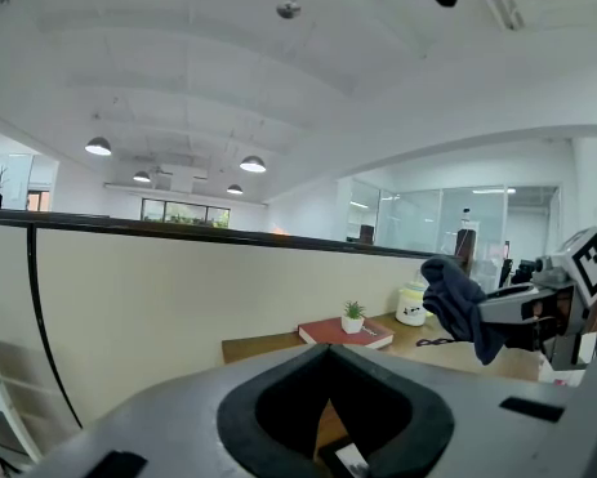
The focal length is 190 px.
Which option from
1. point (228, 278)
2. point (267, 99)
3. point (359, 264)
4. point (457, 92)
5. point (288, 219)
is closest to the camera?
point (228, 278)

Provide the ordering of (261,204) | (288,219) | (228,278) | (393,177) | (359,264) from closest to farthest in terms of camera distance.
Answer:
(228,278)
(359,264)
(393,177)
(288,219)
(261,204)

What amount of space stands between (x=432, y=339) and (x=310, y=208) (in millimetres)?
3912

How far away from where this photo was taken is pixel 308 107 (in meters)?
3.379

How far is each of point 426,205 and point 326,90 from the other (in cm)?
302.9

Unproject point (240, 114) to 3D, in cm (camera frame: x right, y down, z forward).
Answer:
(-122.7, -254.1, 359.4)

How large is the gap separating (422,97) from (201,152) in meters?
5.321

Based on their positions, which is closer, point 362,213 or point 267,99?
point 267,99

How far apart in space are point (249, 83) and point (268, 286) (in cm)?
373.6

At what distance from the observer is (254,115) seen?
3.614 m

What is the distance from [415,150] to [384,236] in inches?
112.19

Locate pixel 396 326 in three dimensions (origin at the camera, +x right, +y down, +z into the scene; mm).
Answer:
(355, 324, 614)

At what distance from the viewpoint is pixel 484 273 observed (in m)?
2.481

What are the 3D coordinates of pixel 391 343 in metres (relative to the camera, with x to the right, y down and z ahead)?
(0.276, 0.319, 0.498)

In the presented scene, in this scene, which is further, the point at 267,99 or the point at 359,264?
the point at 267,99

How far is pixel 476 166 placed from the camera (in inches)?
100.48

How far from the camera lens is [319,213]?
156.48 inches

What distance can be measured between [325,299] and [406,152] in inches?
86.29

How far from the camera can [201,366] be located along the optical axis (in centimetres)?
43.8

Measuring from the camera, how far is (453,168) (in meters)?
2.932

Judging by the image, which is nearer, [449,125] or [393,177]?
[449,125]

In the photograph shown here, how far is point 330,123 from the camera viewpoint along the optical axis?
343.5 centimetres

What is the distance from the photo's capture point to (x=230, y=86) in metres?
2.940
